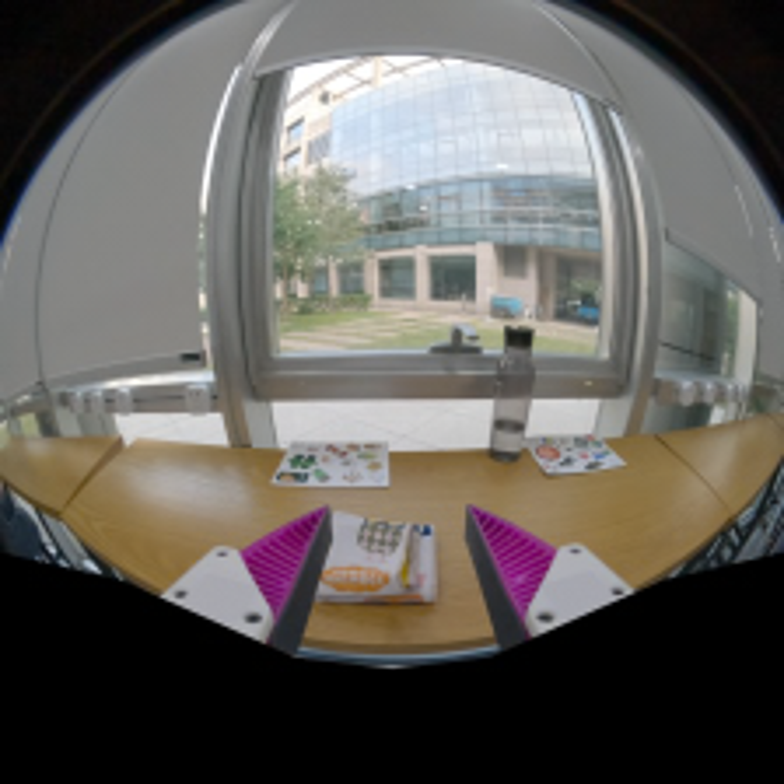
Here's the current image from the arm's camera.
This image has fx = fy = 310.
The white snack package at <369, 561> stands 0.05m high.
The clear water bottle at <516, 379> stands 0.24m high.
